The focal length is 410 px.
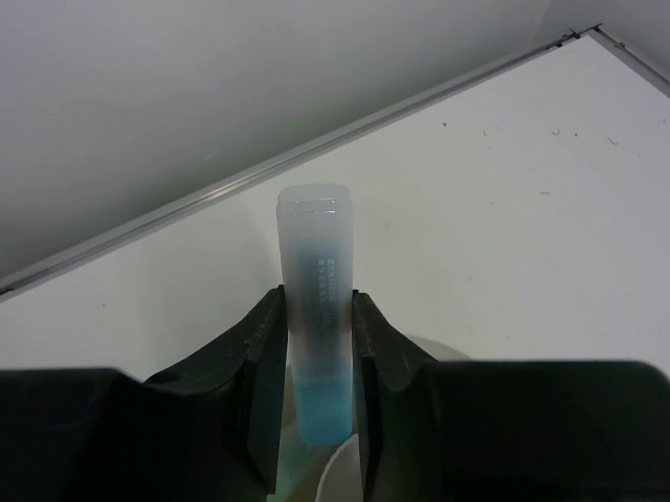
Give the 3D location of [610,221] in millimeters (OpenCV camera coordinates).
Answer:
(229, -26, 342)

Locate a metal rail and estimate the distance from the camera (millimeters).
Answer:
(315, 152), 385 millimeters

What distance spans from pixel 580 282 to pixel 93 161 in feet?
1.395

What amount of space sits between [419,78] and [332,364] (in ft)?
1.544

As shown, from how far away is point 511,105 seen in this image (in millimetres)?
399

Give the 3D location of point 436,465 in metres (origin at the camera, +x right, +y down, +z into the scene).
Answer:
(0.009, 0.020, 0.038)

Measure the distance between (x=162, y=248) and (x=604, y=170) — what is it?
1.267 ft

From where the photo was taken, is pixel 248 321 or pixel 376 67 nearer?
pixel 248 321

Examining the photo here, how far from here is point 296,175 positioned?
35.4 cm

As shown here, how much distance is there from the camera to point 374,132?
1.240 feet

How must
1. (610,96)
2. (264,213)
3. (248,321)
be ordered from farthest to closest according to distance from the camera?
(610,96)
(264,213)
(248,321)

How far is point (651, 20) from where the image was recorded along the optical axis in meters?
0.448

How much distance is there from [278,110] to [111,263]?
231mm

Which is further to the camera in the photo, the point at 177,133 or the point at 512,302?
the point at 177,133

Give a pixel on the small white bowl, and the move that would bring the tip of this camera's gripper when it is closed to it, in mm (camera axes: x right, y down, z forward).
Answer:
(340,476), offset (8, 65, 3)

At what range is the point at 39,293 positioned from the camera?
30.0cm

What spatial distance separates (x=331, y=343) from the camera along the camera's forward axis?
139mm

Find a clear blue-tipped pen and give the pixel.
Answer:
(315, 263)

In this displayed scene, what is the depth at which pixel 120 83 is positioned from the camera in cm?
32.5

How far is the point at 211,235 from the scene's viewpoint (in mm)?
325
